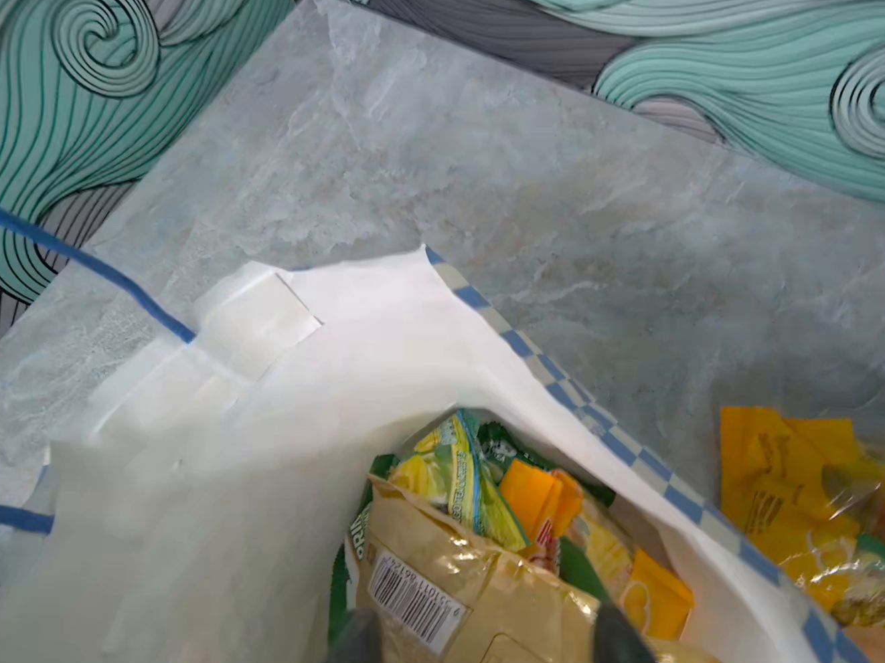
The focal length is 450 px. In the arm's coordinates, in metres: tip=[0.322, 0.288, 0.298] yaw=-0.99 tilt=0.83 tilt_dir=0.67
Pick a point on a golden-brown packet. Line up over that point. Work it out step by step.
Golden-brown packet: pixel (487, 626)
Where the gripper would land: (505, 583)
Gap right in the image ≈ -0.009 m
Gap up in the image ≈ -0.018 m
Image right, in the arm's axes = (cos(yaw), sin(yaw)) = (cos(-0.99), sin(-0.99)) = (0.549, -0.836)
Image up, in the arm's axes = (-sin(yaw), cos(yaw)) = (0.836, 0.549)
Move = gap right · image right + gap up · image up = -0.009 · (0.549, -0.836) + (-0.018) · (0.836, 0.549) = (-0.020, -0.002) m
New position = tip + move = (0.322, 0.288) + (-0.020, -0.002) = (0.302, 0.286) m
Distance to move = √((-0.020)² + (-0.002)²) = 0.02010 m
Lined up before the move (within 0.02 m)? 0.02010 ≥ 0.02, so no
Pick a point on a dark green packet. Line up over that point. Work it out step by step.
Dark green packet: pixel (499, 445)
Where the gripper would land: (505, 583)
Gap right in the image ≈ -0.007 m
Gap up in the image ≈ 0.087 m
Image right, in the arm's axes = (cos(yaw), sin(yaw)) = (cos(-0.99), sin(-0.99)) = (0.549, -0.836)
Image up, in the arm's axes = (-sin(yaw), cos(yaw)) = (0.836, 0.549)
Move = gap right · image right + gap up · image up = -0.007 · (0.549, -0.836) + 0.087 · (0.836, 0.549) = (0.069, 0.054) m
New position = tip + move = (0.322, 0.288) + (0.069, 0.054) = (0.391, 0.342) m
Distance to move = √(0.069² + 0.054²) = 0.088 m
Lined up before the move (within 0.02 m)? 0.088 ≥ 0.02, so no
